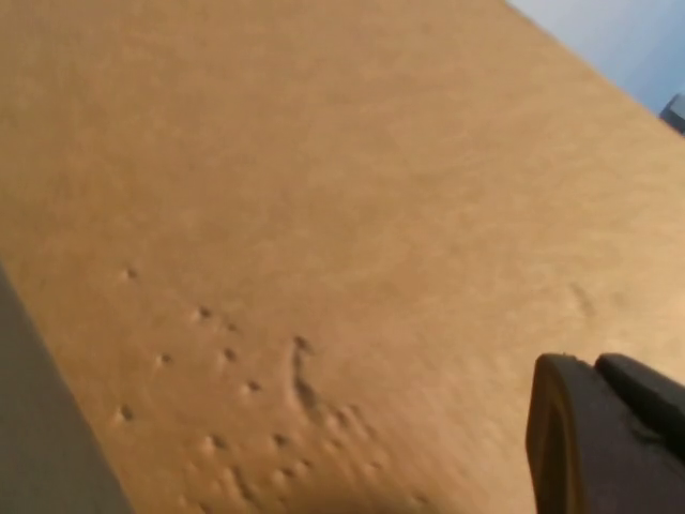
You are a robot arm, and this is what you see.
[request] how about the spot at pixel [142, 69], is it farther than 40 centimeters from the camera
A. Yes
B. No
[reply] B. No
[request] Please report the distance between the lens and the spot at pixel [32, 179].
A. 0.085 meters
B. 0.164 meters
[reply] B. 0.164 meters
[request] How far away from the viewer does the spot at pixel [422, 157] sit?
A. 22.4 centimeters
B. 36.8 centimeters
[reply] A. 22.4 centimeters
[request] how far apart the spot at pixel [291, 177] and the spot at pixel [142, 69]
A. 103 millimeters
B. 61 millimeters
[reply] B. 61 millimeters
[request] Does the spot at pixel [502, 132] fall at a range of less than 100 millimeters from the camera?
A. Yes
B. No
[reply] B. No
